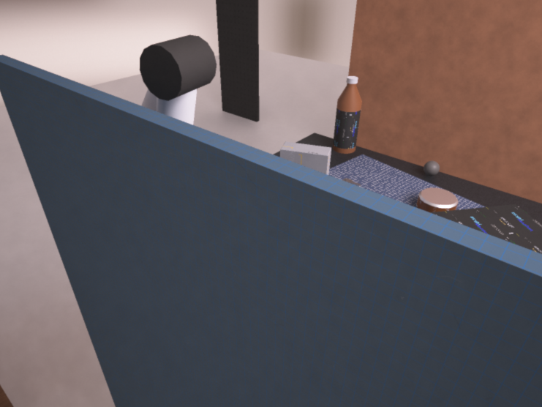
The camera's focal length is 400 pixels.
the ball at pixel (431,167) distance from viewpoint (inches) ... 41.1
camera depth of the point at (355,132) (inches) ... 45.4
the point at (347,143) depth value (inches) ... 45.7
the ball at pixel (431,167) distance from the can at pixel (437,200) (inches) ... 6.9
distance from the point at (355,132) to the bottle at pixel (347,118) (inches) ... 2.1
